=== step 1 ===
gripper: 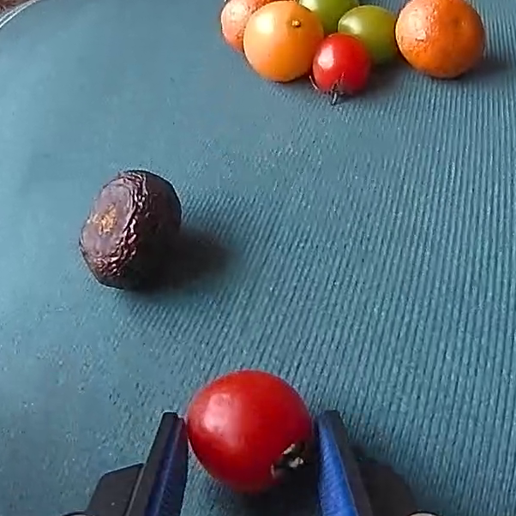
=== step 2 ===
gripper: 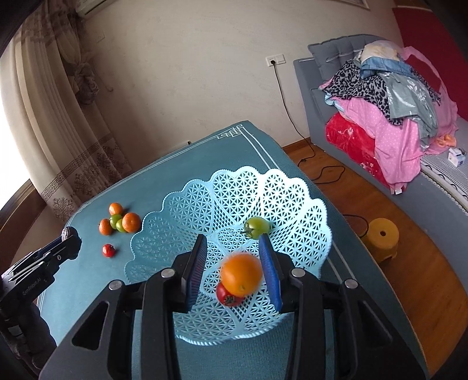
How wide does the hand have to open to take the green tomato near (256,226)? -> My estimate is 31 millimetres.
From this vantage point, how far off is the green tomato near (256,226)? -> Close to 201 millimetres.
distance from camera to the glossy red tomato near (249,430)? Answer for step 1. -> It's about 109 millimetres away.
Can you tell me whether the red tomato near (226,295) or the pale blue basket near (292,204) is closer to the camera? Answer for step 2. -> The red tomato is in front.
